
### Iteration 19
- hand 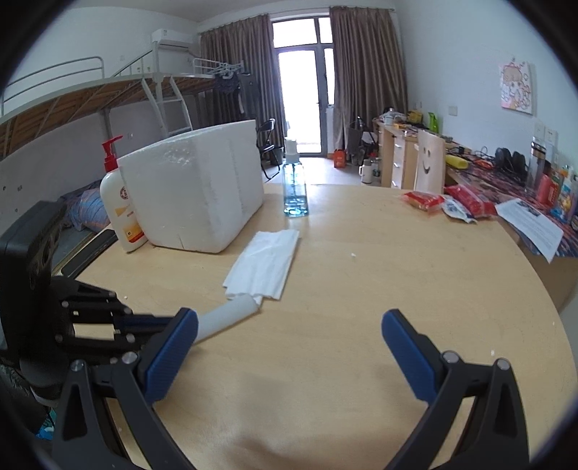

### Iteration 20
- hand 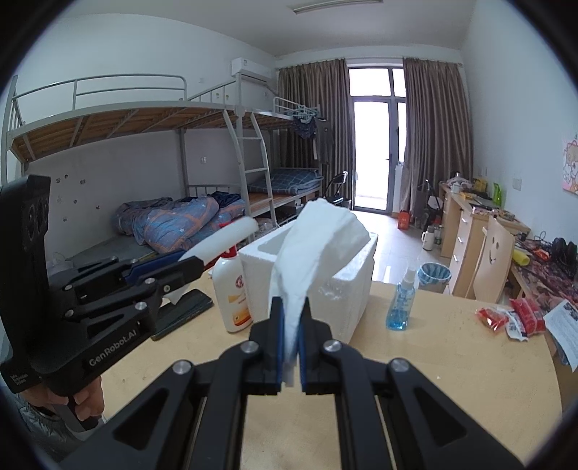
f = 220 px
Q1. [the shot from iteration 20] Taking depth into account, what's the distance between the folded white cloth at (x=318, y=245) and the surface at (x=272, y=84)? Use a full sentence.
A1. The actual distance between the folded white cloth at (x=318, y=245) and the surface at (x=272, y=84) is close to 424.7 cm.

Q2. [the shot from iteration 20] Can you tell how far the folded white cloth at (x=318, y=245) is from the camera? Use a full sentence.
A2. The folded white cloth at (x=318, y=245) appears at a camera distance of 12.4 cm.

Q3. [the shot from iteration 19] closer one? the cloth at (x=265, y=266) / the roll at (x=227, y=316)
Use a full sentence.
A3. Between the roll at (x=227, y=316) and the cloth at (x=265, y=266), the nearer to the camera turns out to be the roll.

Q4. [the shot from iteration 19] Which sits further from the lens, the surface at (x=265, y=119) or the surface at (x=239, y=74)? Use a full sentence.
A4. Depth comparison of the surface at (x=239, y=74) and the surface at (x=265, y=119): the farther is the surface at (x=265, y=119).

